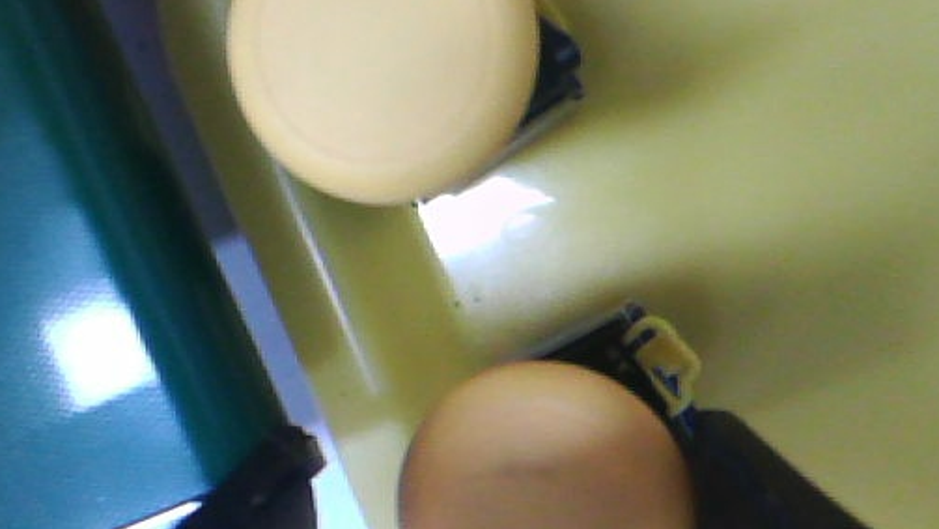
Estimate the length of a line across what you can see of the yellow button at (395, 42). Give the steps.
Real size ≈ 3.9 cm
Endpoints: (228, 42), (536, 42)
Apparent size = 536 - 228 = 308 px
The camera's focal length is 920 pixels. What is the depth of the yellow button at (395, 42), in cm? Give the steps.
Distance = focal length · real size / apparent size = 920 · 3.9 / 308 = 11.6 cm
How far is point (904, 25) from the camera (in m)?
0.178
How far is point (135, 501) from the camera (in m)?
0.129
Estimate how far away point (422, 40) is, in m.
0.112
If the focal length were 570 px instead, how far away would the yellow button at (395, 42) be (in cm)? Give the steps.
Distance = focal length · real size / apparent size = 570 · 3.9 / 308 = 7.2 cm
